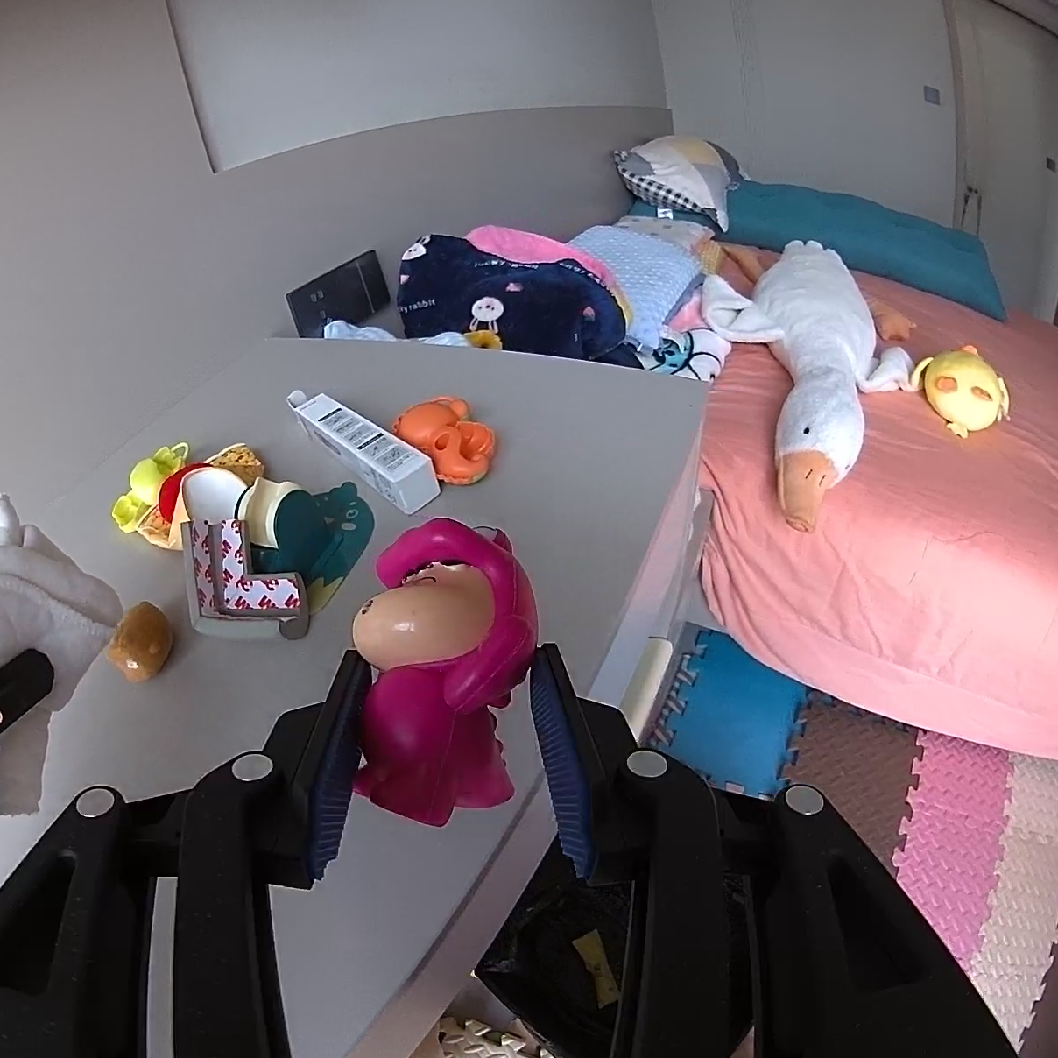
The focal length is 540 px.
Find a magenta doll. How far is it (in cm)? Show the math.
Position in the image: (452, 627)
Endpoints: (368, 660), (516, 683)
Apparent span = √((516 - 368)² + (683 - 660)²) = 150 px
Physical span ≈ 3.0 cm
Distance = focal length · physical span / apparent span = 540 · 3.0 / 150 = 10.8 cm
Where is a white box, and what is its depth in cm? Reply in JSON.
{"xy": [398, 473], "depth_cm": 29.7}
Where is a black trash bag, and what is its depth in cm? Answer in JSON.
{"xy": [535, 970], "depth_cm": 55.7}
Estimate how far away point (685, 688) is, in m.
0.952
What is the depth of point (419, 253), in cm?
65.5
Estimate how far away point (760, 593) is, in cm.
75.9
